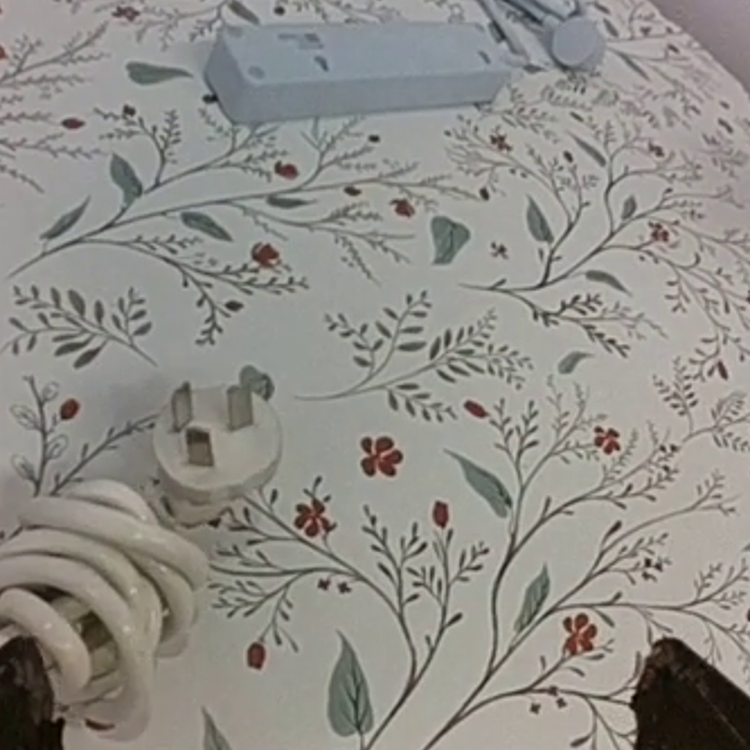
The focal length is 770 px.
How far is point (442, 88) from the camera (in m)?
0.400
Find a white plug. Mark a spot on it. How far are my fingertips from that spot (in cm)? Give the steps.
Where the fingertips would meet: pixel (344, 695), depth: about 9.3 cm
White plug: pixel (217, 433), depth: about 20.0 cm
Ahead = object depth - fingertip depth = 20.0 - 9.3 = 10.7 cm
Right of the fingertips: about -3.3 cm
Down from the fingertips: about -1.7 cm
Total distance = sqrt(ahead^2 + right^2 + down^2) = sqrt(10.7^2 + (-3.3)^2 + (-1.7)^2) = 11.3 cm
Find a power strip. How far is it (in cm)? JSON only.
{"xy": [275, 70], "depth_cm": 33.9}
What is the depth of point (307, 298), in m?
0.298
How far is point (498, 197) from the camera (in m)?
0.381
